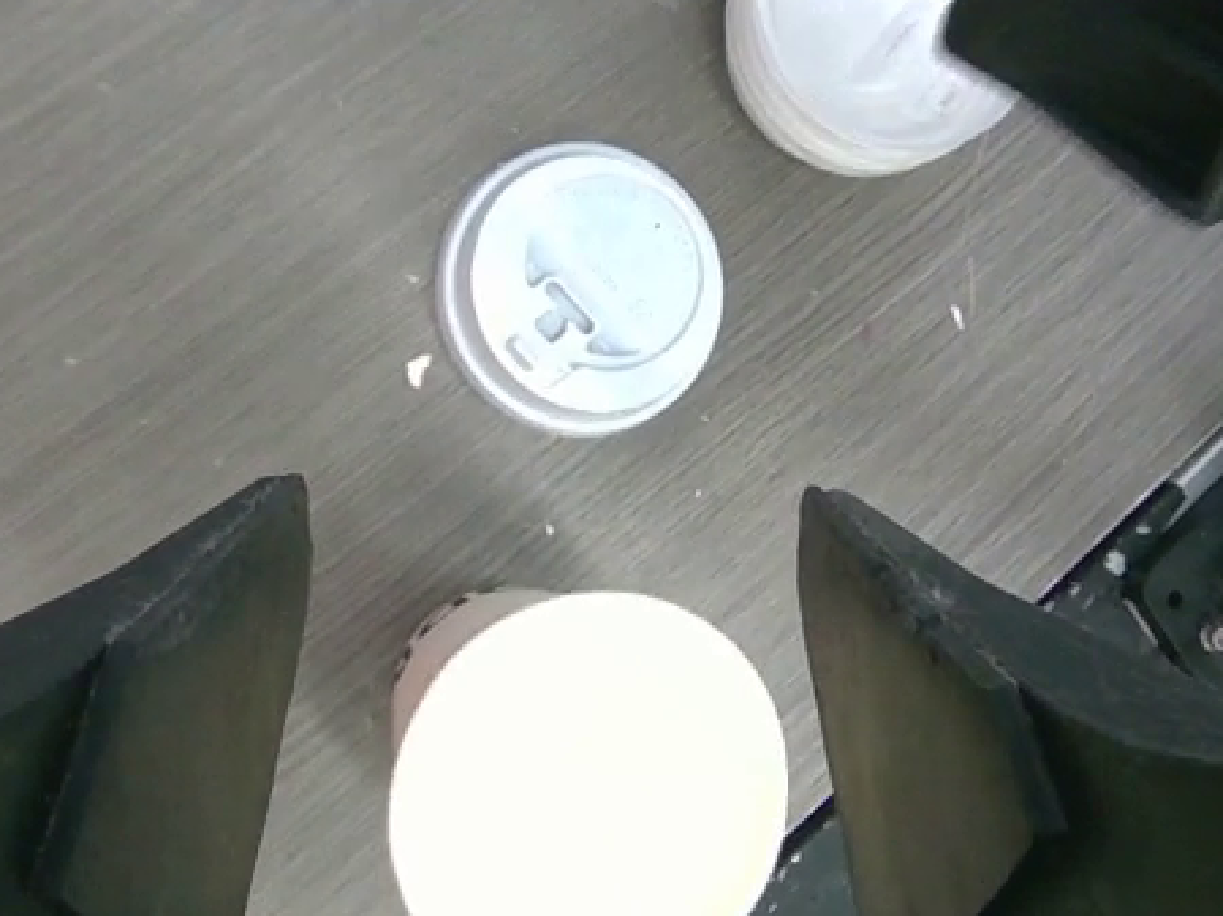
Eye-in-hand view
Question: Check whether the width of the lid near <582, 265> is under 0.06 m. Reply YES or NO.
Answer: NO

